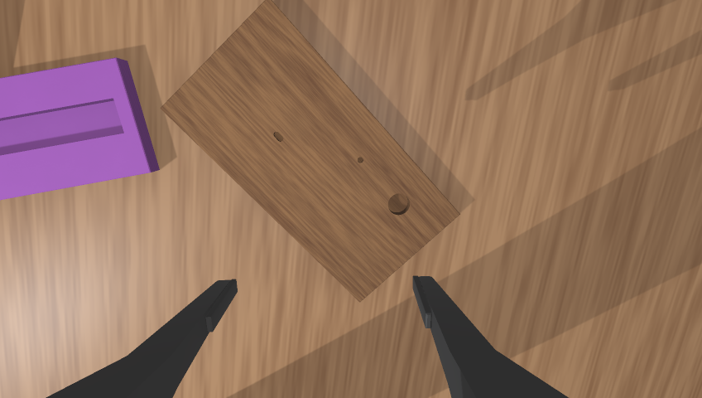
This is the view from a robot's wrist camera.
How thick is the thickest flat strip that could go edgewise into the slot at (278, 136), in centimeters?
0.4
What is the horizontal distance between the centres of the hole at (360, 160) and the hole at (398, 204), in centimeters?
4.3
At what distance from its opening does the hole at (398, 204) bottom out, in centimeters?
0.8
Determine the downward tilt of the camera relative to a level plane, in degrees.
77
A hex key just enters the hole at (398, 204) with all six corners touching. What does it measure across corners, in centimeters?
1.6
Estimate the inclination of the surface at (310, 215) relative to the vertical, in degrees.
90
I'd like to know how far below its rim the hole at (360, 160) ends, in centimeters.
0.3
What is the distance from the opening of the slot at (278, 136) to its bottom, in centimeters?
0.4
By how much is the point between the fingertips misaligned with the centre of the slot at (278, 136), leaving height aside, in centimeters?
6.6
